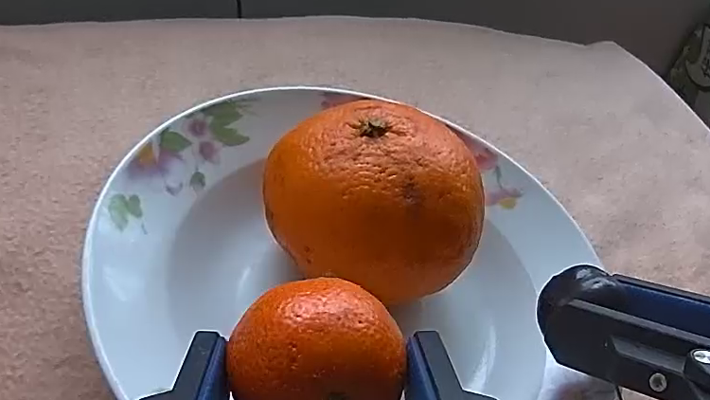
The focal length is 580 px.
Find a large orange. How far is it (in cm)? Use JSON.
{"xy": [373, 190], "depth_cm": 16.4}
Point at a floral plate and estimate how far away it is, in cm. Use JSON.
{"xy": [178, 254], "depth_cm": 18.2}
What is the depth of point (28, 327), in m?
0.166
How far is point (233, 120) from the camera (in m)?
0.217
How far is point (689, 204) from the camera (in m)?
0.311
